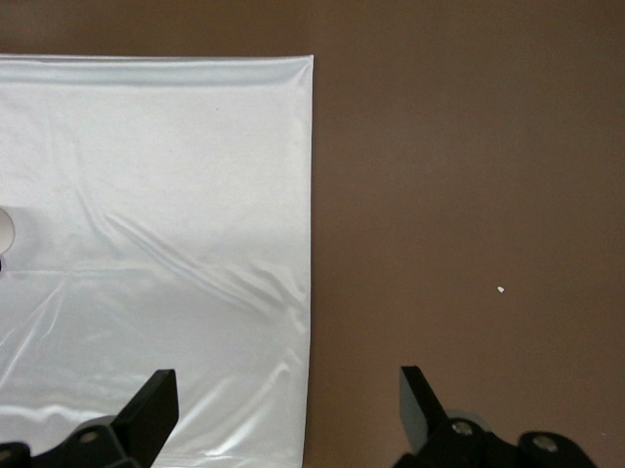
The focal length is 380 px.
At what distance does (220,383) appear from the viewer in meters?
0.522

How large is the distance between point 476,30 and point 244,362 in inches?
21.03

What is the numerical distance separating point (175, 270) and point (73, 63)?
1.008 feet

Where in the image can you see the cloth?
(146, 146)

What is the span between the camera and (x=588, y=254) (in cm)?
50.5

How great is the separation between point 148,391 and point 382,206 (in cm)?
41.6

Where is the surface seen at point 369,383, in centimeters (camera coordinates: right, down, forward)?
(7.7, 21.0, 53.4)

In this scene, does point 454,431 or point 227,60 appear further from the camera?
point 227,60

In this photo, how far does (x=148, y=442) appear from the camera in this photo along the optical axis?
0.123 meters

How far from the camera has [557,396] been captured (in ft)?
1.719

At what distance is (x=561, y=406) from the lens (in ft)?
1.721

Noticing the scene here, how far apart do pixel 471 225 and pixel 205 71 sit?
40.6 cm

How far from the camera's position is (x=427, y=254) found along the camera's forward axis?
511mm

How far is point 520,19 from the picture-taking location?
0.480m

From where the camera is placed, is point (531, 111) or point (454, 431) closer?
point (454, 431)

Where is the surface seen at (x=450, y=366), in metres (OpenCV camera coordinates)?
(0.189, 0.183, 0.525)

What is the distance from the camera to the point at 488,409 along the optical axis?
1.741 feet

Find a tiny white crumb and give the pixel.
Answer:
[501,289]
